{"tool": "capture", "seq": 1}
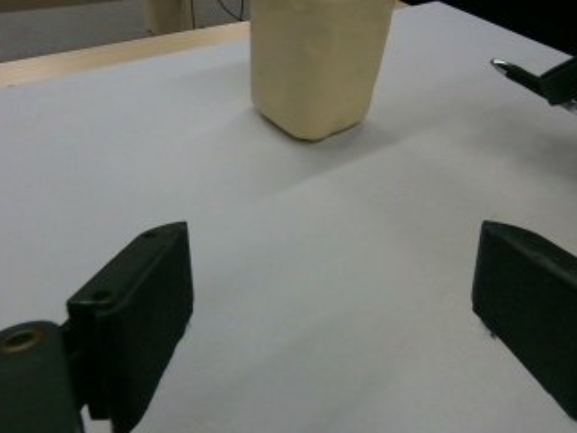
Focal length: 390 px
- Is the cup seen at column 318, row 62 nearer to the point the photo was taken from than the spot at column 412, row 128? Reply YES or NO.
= YES
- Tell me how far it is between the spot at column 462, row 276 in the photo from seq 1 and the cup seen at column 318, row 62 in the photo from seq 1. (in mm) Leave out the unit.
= 168
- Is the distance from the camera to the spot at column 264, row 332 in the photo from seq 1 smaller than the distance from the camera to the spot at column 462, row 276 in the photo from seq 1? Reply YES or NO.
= YES
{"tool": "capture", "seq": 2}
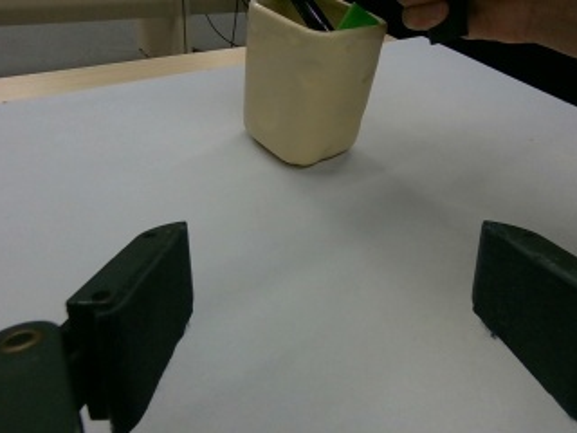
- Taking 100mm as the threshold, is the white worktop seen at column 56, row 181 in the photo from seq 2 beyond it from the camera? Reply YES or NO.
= YES
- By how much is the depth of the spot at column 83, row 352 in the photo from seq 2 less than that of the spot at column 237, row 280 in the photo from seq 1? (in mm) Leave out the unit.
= 159
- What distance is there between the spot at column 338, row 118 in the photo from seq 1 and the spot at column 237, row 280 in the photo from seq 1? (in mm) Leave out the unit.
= 158
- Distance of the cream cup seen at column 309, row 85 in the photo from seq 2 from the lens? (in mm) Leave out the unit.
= 274
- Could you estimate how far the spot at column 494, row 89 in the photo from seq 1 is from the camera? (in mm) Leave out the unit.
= 418
